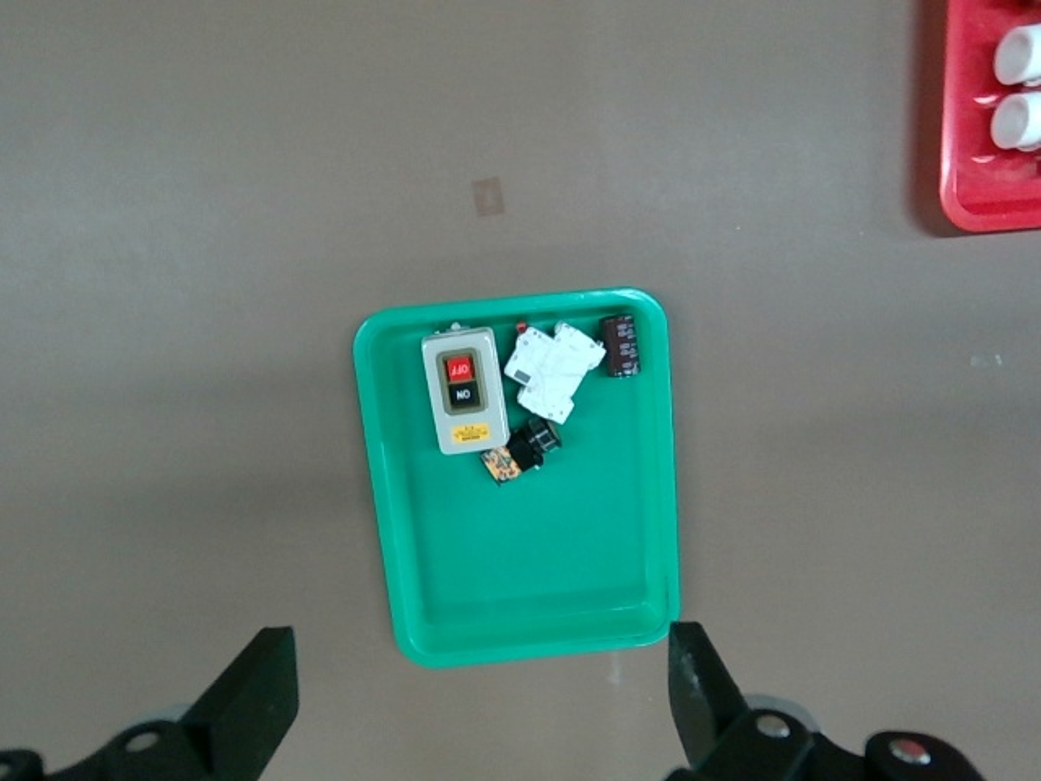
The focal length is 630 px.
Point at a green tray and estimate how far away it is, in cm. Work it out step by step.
Location: (550, 562)
Endpoints: (506, 297), (540, 654)
Span in pixels = √((540 - 506)² + (654 - 297)²) = 359 px
Physical span ≈ 32.9 cm
Distance = focal length × physical span / span in pixels = 630 × 32.9 / 359 = 57.7 cm
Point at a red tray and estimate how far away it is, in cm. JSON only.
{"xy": [988, 183], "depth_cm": 53.9}
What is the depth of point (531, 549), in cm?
59.1
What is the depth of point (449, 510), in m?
0.580
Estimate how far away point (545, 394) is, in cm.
52.7
